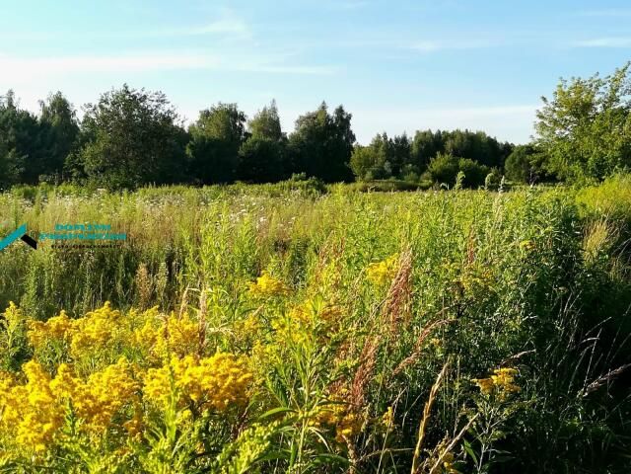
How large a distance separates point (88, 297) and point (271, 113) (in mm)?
52871

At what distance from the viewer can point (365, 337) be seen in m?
2.48

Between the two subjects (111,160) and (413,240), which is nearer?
(413,240)

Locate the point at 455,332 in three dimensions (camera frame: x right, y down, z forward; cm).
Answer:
(66, 45, 282)

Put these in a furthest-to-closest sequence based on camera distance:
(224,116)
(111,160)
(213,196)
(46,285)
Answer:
(224,116)
(111,160)
(213,196)
(46,285)

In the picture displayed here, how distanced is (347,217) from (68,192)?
9782mm

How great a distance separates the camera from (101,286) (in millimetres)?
4926

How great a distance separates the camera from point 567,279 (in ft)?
13.7

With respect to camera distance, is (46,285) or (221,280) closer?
(221,280)

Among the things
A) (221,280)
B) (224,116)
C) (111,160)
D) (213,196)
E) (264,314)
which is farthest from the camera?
(224,116)

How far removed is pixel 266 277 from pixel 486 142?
5915cm

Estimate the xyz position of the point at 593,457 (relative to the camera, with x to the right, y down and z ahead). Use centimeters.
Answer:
(140, 111, 301)

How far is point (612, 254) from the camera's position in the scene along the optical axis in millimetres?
6387

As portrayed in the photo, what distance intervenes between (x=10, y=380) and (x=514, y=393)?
2.16 meters

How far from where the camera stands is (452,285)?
9.59 ft

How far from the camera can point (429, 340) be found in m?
2.73

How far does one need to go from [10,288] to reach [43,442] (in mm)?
4197

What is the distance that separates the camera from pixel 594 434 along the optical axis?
121 inches

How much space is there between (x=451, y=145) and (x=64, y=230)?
168ft

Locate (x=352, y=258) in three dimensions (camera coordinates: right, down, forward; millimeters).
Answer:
(218, 125, 3518)

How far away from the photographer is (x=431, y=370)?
105 inches

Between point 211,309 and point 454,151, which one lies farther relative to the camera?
point 454,151

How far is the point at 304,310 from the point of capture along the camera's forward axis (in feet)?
6.57
